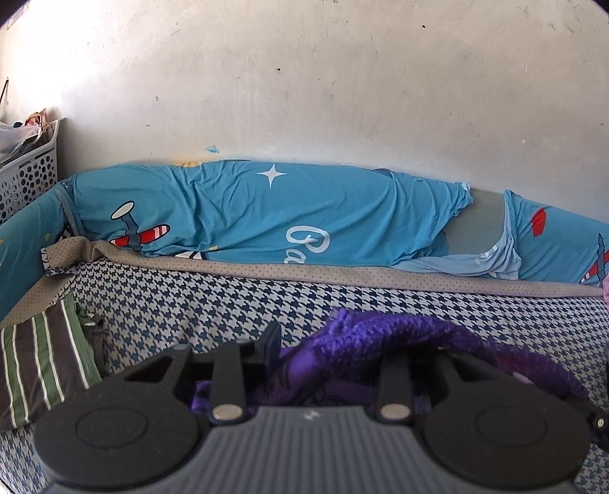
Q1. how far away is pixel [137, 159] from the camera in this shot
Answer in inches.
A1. 21.0 in

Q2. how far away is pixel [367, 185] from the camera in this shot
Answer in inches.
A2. 18.3 in

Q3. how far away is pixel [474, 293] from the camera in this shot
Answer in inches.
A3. 18.4 in

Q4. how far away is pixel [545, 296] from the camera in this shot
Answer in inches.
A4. 18.0 in

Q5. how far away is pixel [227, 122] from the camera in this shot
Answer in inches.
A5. 19.2 in

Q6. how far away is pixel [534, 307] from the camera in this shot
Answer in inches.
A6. 17.1 in

